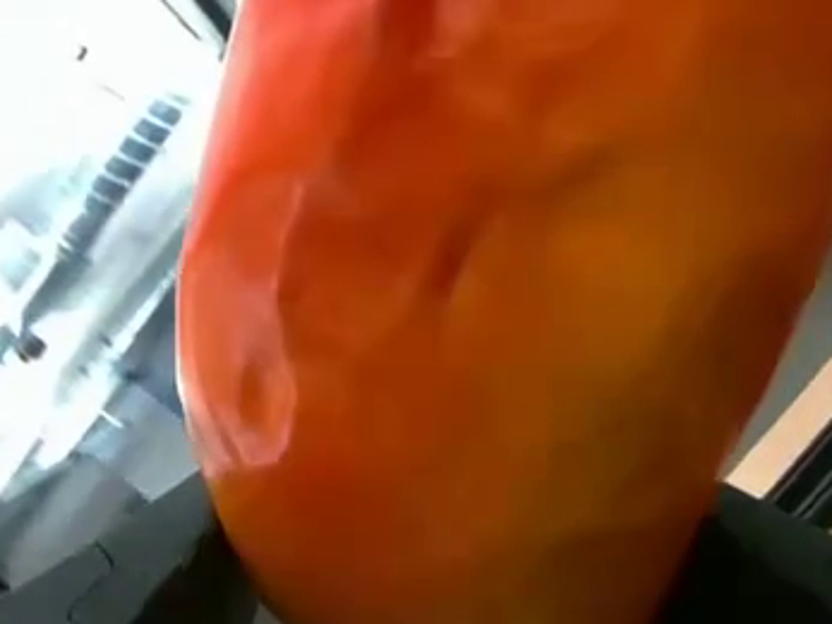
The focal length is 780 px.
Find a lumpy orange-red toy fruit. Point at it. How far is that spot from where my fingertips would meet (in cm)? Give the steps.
Where the fingertips would meet: at (432, 472), depth ≈ 10.9 cm
Lumpy orange-red toy fruit: at (559, 94), depth ≈ 5.5 cm
Forward = object depth − fingertip depth = 5.5 − 10.9 = -5.4 cm
Right of the fingertips ≈ 0.4 cm
Down from the fingertips ≈ -3.6 cm
Total distance = √(forward² + right² + down²) = √((-5.4)² + 0.4² + (-3.6)²) = 6.5 cm
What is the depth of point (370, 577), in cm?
7.0
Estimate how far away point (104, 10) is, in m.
3.233
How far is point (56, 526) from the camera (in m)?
5.412
